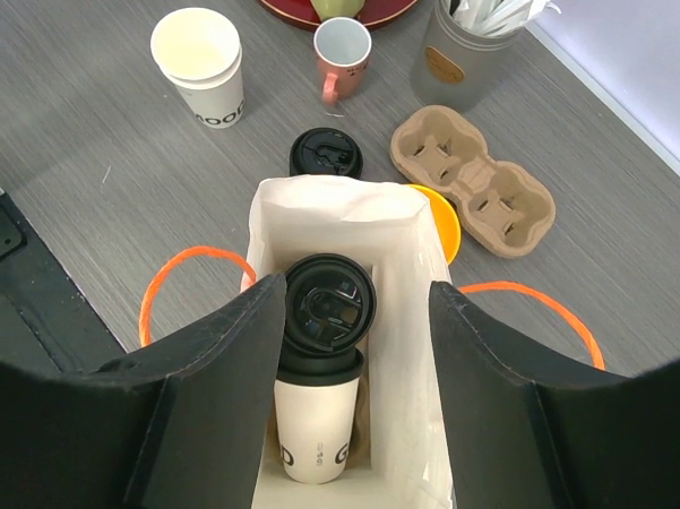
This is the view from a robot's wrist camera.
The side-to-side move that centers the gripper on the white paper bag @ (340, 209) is 0.6 inches left.
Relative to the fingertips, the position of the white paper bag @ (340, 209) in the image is higher.
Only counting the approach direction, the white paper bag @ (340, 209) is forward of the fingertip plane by 5.0 inches.
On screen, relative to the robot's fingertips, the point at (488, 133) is higher.
